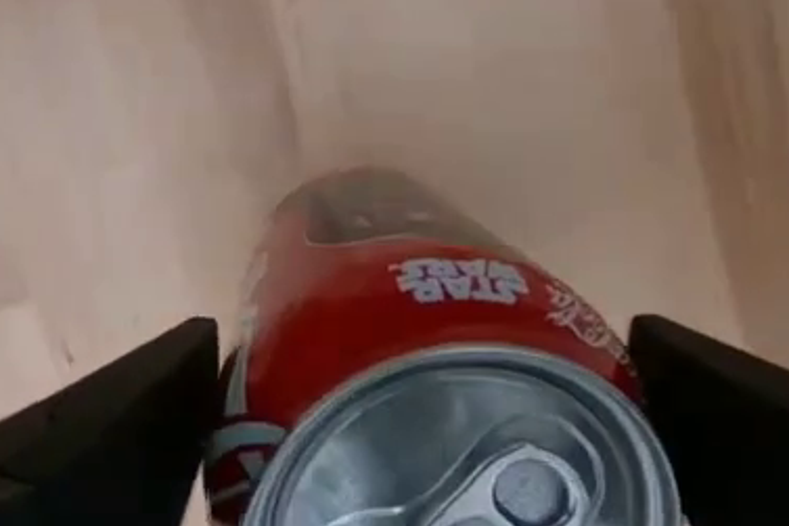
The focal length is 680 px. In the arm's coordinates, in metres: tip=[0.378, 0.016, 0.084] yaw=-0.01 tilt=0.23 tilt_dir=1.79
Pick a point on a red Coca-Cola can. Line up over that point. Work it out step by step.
Red Coca-Cola can: at (434, 451)
Spot straight below the gripper: (435, 339)
Error right in the image ≈ -0.002 m
Error up in the image ≈ -0.003 m
Image right, in the arm's axes = (cos(yaw), sin(yaw)) = (cos(-0.01), sin(-0.01)) = (1.000, -0.010)
Image up, in the arm's axes = (-sin(yaw), cos(yaw)) = (0.010, 1.000)
Move = error right × image right + error up × image up = -0.002 × (1.000, -0.010) + (-0.003) × (0.010, 1.000) = (-0.002, -0.003) m
Goal = tip + move = (0.378, 0.016) + (-0.002, -0.003) = (0.376, 0.013) m
Distance to move = √((-0.002)² + (-0.003)²) = 0.004 m
Lined up to begin with (within 0.02 m)? 0.004 < 0.02, so yes
